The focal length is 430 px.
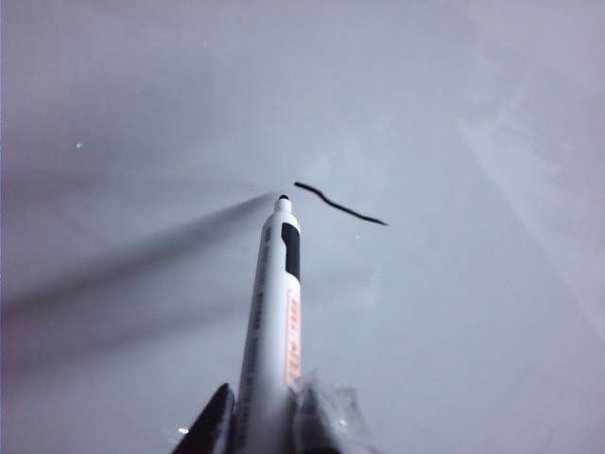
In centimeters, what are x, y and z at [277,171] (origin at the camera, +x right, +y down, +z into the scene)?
(-1.4, -2.4, 19.1)

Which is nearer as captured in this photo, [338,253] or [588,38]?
[588,38]

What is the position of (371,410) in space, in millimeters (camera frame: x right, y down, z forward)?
(36, 107, 249)

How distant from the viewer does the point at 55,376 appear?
0.292m

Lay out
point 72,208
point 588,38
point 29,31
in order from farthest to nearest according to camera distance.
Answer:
1. point 72,208
2. point 29,31
3. point 588,38

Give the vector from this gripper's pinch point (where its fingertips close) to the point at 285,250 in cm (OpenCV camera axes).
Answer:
(0.3, -3.0, 2.6)

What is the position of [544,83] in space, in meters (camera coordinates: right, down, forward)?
(0.086, -0.051, 0.157)

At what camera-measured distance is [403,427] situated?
251 millimetres

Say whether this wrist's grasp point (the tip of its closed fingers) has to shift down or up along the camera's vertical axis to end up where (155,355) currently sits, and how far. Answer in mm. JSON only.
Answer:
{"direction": "down", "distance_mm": 41}

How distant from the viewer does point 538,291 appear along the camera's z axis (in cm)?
19.4

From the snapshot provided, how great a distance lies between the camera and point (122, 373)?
0.904 ft

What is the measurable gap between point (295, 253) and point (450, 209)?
8.9 cm

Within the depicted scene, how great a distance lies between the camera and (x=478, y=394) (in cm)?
22.8

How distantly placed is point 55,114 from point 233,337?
143 millimetres

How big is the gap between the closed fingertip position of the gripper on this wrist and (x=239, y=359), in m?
0.162

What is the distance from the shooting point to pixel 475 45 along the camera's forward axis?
0.155 m

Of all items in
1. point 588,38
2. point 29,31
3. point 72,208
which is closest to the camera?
point 588,38

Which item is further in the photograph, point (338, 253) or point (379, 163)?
point (338, 253)

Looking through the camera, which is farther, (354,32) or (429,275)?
(429,275)

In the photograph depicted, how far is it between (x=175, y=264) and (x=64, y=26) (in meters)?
0.118

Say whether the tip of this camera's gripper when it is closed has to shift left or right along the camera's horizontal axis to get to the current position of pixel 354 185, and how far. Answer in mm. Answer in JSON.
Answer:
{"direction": "right", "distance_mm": 29}

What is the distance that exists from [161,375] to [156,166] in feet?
0.462

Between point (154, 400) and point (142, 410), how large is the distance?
0.057 feet

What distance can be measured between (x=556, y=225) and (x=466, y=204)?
0.122 feet

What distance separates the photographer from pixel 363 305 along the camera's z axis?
21.5 cm

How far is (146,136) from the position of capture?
0.642ft

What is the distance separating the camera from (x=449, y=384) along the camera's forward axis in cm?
22.9
